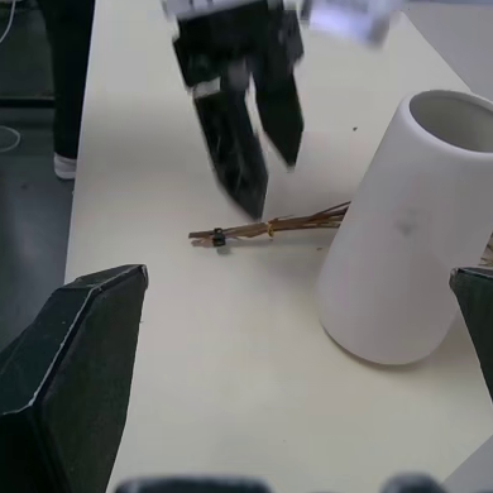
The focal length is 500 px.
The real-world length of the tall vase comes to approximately 15 cm.
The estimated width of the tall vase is 7 cm.
